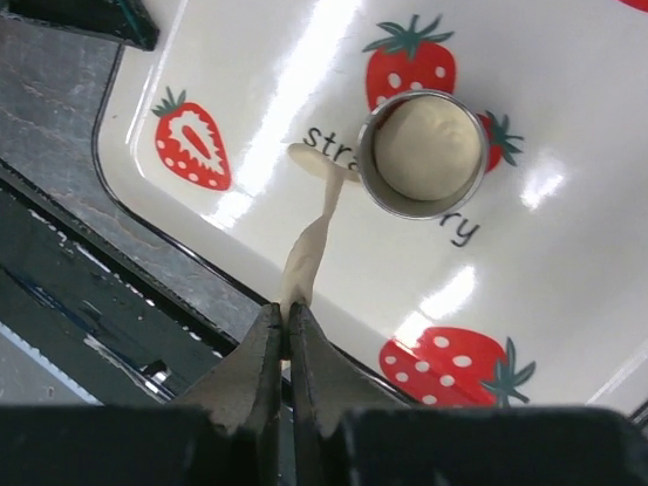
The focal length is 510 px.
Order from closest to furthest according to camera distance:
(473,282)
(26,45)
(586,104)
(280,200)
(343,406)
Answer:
(343,406)
(586,104)
(473,282)
(280,200)
(26,45)

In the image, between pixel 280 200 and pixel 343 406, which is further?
pixel 280 200

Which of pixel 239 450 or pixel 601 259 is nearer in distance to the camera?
pixel 239 450

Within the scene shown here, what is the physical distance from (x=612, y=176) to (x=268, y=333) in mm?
209

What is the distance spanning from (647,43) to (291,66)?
16.7 centimetres

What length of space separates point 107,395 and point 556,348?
33.0 cm

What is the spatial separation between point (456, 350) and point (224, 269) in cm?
15.2

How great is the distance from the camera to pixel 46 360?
16.13 inches

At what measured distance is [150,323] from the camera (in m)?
0.366

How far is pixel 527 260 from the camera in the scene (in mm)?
273

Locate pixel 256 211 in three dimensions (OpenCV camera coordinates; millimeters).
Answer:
(-42, -19, 311)

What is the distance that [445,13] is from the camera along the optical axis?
25.1cm

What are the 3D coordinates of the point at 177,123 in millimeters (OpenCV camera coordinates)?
(-91, -74, 310)

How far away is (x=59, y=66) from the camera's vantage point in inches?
12.96

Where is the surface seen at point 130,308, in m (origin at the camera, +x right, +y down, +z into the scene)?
(-0.145, 0.049, 0.368)

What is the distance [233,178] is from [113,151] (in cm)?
8.4

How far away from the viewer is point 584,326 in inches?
10.78

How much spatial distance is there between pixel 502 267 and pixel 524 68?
10.1 cm

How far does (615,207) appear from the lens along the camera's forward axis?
254 mm

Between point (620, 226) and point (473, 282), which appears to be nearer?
point (620, 226)

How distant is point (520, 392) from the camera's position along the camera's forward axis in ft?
0.965

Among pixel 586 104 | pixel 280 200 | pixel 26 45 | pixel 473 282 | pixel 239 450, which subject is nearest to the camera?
pixel 239 450

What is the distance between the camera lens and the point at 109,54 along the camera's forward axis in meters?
0.315
